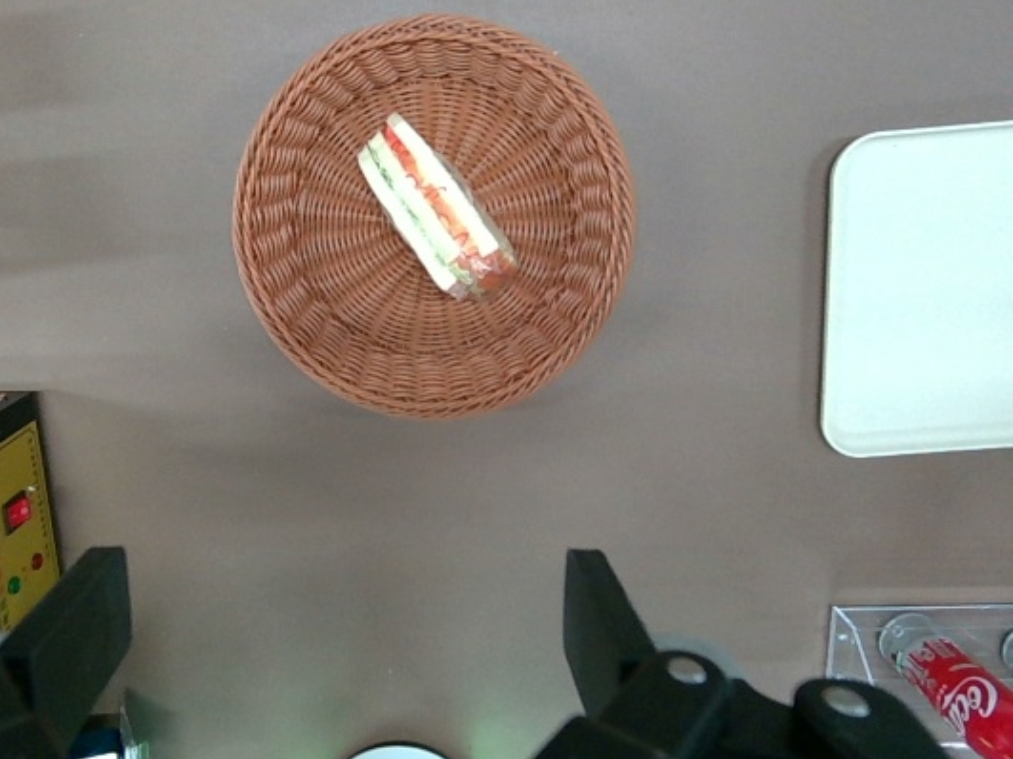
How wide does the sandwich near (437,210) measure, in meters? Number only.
0.054
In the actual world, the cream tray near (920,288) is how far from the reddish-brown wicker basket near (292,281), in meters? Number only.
0.503
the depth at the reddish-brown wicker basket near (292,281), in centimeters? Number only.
58.6
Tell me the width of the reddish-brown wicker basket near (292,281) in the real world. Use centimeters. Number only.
29.1
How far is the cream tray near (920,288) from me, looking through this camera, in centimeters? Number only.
59.0
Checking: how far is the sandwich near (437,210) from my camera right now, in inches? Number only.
19.4
